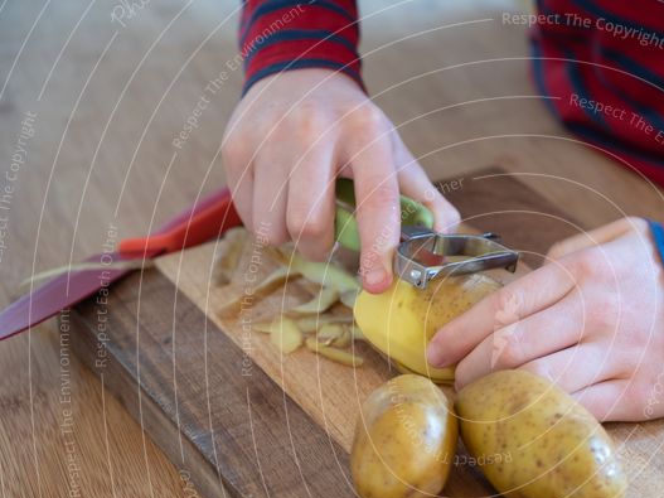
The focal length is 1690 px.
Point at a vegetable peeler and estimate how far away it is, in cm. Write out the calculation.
Position in the image: (449, 255)
Edges: (396, 256), (517, 252)
Span in pixels = √((517 − 396)² + (256 − 252)²) = 121 px
True span ≈ 5.7 cm
Depth = focal length × true span / span in pixels = 1690 × 5.7 / 121 = 79.6 cm
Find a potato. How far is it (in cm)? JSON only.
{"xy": [541, 448], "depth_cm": 69.0}
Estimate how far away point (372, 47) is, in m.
1.180
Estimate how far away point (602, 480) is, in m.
0.689
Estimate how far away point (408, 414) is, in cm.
69.6
